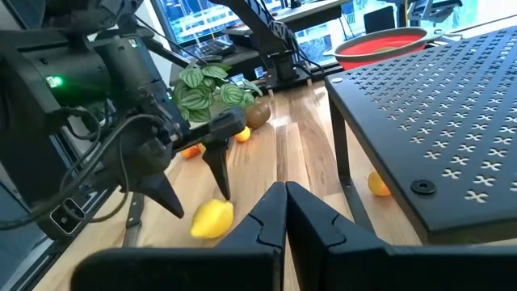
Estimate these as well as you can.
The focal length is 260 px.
Is the yellow lemon located at (212, 219)'s width bigger than 0.1 m?
a) No
b) Yes
=> a
